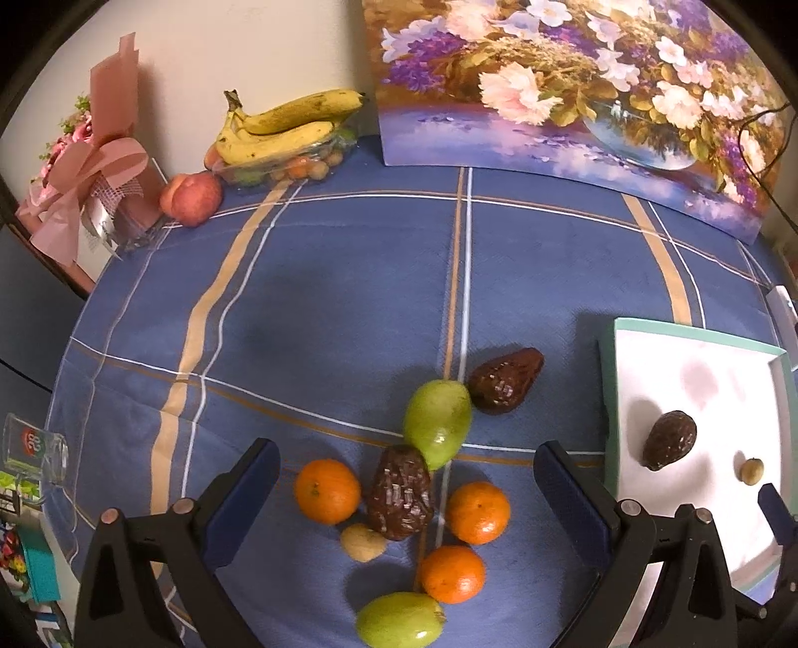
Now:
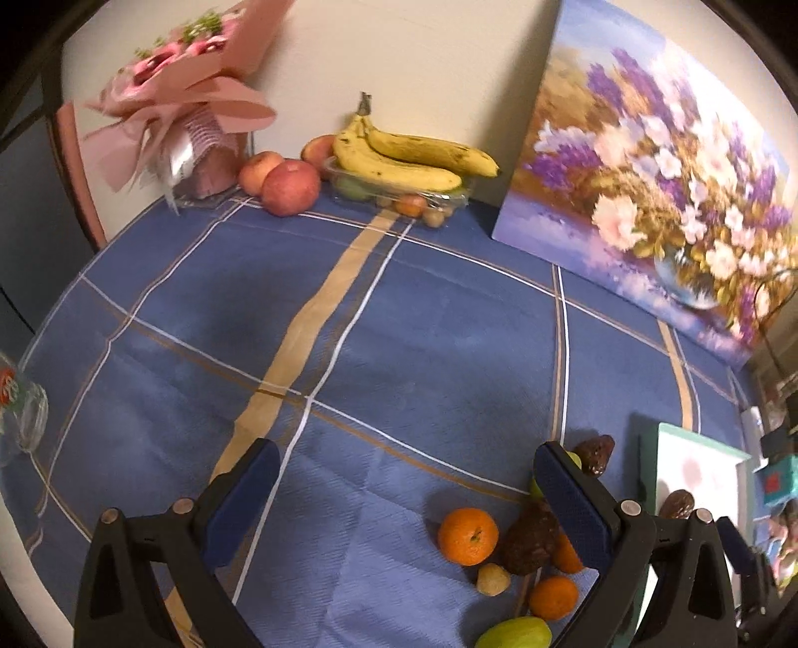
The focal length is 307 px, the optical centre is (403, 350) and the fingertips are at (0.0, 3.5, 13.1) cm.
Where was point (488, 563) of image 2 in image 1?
[353, 524]
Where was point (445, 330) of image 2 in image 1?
[318, 277]
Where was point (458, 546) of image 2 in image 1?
[303, 502]
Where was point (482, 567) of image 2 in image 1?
[346, 529]
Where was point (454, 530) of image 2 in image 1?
[299, 484]
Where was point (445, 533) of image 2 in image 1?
[295, 487]
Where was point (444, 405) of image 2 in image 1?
[317, 355]
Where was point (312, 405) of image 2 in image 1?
[206, 382]
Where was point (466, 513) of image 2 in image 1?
[311, 465]
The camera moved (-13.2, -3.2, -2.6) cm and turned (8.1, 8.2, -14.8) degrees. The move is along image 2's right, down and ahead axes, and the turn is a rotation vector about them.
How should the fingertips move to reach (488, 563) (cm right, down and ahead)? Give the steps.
Same point in image 1: (353, 524)
Lens distortion: too large to triangulate
Depth ~ 16.0 cm
Right of the camera ~ 5.6 cm
Down from the camera ~ 14.0 cm
From the fingertips = (right, down, depth) - fingertips = (5.6, 14.0, 16.0) - (0.0, 3.5, 13.1) = (5.6, 10.5, 2.9) cm
Is that point where the fingertips would close? no
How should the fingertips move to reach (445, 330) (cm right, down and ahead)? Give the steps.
Same point in image 1: (318, 277)
Lens distortion: small
Corrected for the turn = (318, 277) rotated by (-8.1, -8.2, 14.8) degrees = (289, 294)
Parallax in x = 289 - 445 = -156 px
Pixels from centre = 289 - 403 = -114 px
Depth = (focal length * move right - pixels from centre * move ahead) / parallax = (307 * (-13.2) - (-114) * (-2.6)) / (-156) = (-4052.4 - 296.4) / (-156) = -4348.8 / (-156) = 27.9 cm
Right of the camera = (x - centre x) * depth / focal length = (445 - 403) * 27.9 / 307 = 3.8 cm
Down from the camera = (y - centre y) * depth / focal length = (330 - 350) * 27.9 / 307 = -1.8 cm
From the fingertips = (right, down, depth) - fingertips = (3.8, -1.8, 27.9) - (0.0, 3.5, 13.1) = (3.8, -5.3, 14.8) cm
Is that point where the fingertips would close? no
